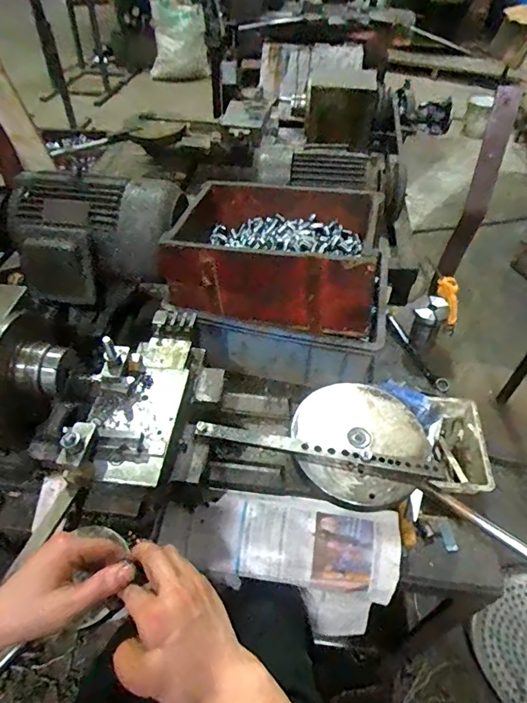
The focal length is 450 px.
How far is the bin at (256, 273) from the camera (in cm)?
82.4
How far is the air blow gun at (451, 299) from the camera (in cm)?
102.3
